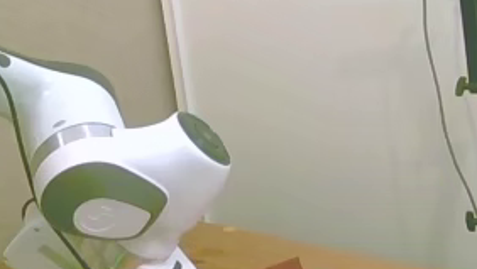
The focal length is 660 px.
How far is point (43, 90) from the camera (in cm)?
62.0
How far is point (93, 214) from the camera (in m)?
0.566
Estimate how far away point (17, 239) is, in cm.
69.1
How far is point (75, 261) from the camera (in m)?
0.691
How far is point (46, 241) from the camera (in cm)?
68.5
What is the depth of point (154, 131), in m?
0.599
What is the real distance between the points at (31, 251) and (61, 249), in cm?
3.5
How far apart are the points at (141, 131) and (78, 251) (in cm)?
16.8
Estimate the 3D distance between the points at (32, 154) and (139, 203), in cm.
10.7
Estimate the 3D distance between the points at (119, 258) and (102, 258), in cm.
1.9
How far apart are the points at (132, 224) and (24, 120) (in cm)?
14.6
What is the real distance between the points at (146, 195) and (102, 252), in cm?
10.7
